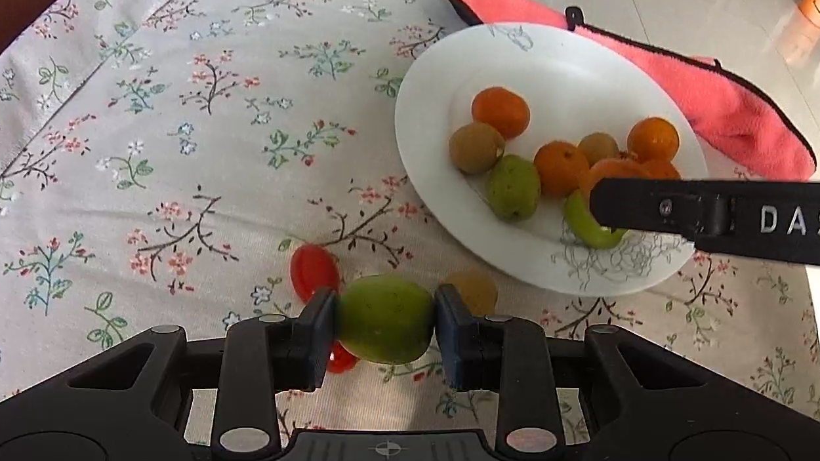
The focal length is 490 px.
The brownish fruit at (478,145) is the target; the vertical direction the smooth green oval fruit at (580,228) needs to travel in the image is up.
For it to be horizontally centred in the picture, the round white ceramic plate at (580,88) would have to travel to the left.
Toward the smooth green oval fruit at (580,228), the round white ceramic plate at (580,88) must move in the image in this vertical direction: down.
